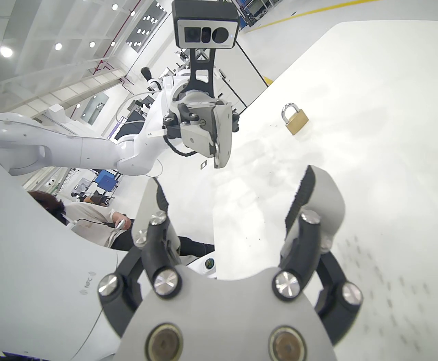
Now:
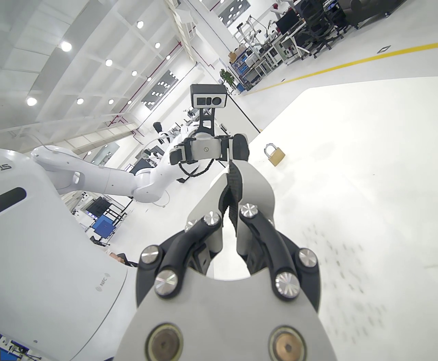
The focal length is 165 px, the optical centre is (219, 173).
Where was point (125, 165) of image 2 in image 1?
[118, 118]
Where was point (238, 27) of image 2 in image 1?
out of view
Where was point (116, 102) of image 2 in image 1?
[98, 44]
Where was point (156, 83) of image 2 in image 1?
[142, 18]
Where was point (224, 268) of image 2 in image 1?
[228, 266]
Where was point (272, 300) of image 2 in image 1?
on the gripper
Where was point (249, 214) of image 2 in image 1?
moved
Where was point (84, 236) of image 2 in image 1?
[62, 228]
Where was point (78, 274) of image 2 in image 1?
[56, 279]
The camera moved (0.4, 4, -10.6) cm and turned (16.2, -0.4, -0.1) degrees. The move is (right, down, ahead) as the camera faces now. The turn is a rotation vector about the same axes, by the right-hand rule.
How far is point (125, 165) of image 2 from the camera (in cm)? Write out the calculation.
In image 1: (118, 118)
Lens distortion: small
Without the rotation = (118, 118) rotated by (-16.2, 0.4, 0.1) degrees = (125, 167)
Disparity in y = 167 - 165 = 2 px, too small to triangulate
Depth by eye ≈ 534.4 cm
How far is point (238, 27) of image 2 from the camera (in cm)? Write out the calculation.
In image 1: out of view, so can't triangulate
Depth by eye ≈ 531.9 cm
